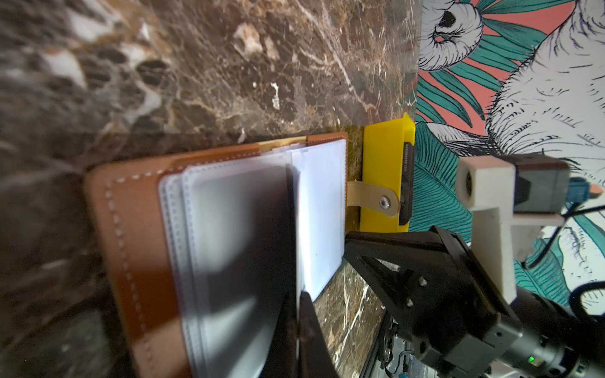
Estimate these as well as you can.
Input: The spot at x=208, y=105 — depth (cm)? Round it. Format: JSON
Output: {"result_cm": 8}
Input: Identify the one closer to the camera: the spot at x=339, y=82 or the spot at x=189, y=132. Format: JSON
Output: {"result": "spot at x=189, y=132"}
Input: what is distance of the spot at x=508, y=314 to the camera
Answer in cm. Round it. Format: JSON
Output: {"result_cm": 13}
